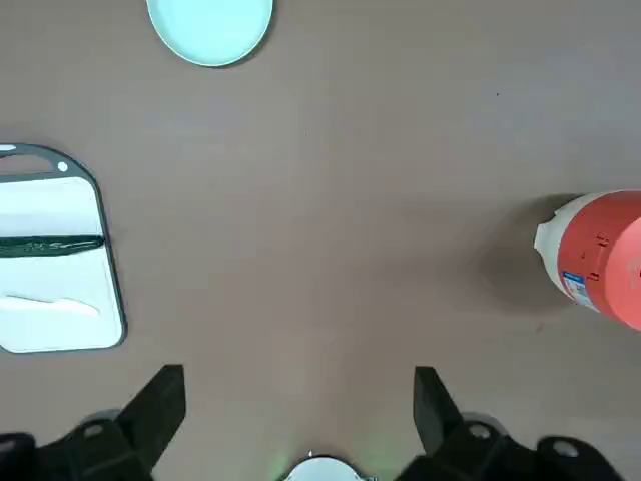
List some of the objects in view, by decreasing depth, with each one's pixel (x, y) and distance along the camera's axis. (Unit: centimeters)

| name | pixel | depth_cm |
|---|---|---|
| white plastic knife | [6, 302] | 68.6 |
| white cutting board | [72, 302] | 68.3 |
| green cucumber | [27, 246] | 64.3 |
| light blue plate | [213, 33] | 58.5 |
| red and white container | [591, 247] | 49.1 |

